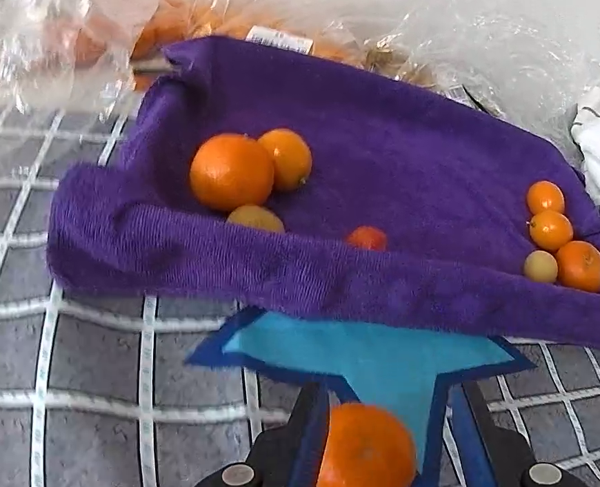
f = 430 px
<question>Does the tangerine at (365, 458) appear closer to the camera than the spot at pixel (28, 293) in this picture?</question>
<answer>Yes.</answer>
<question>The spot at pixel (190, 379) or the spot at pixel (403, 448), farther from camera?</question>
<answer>The spot at pixel (190, 379).</answer>
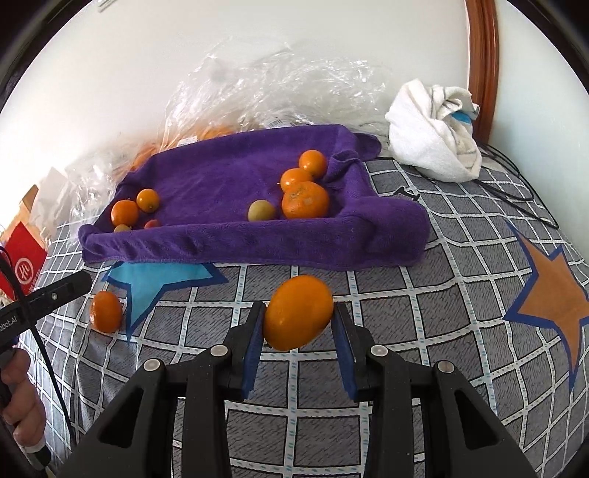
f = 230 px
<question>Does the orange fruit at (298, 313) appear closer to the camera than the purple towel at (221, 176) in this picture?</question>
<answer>Yes.</answer>
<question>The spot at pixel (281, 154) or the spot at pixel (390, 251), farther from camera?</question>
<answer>The spot at pixel (281, 154).</answer>
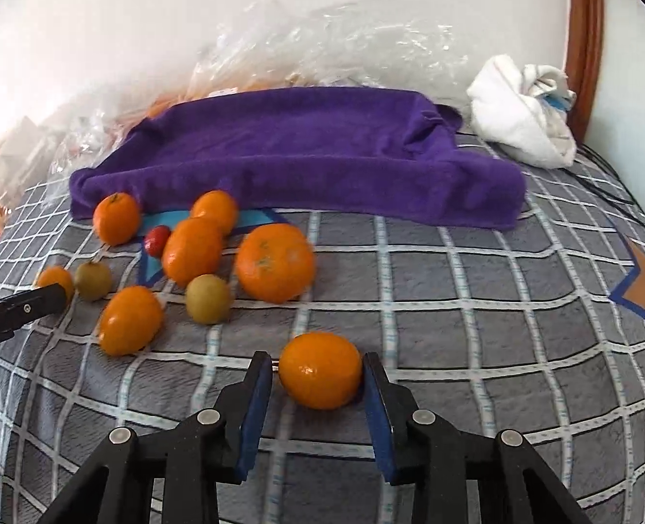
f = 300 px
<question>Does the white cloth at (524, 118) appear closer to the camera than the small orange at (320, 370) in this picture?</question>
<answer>No.</answer>
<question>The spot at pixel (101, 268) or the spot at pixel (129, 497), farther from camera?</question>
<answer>The spot at pixel (101, 268).</answer>
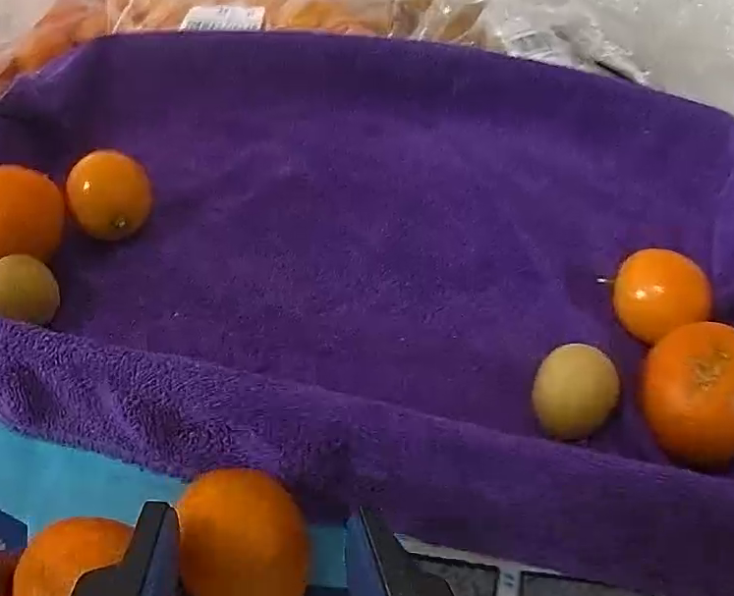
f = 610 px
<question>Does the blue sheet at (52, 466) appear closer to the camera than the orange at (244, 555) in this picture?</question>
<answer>No.</answer>
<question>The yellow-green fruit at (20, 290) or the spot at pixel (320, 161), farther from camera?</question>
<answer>The spot at pixel (320, 161).</answer>
